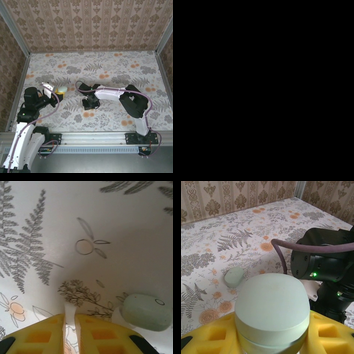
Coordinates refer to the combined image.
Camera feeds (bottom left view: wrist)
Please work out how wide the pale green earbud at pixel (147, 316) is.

0.016 meters

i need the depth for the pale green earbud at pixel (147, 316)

0.069 meters

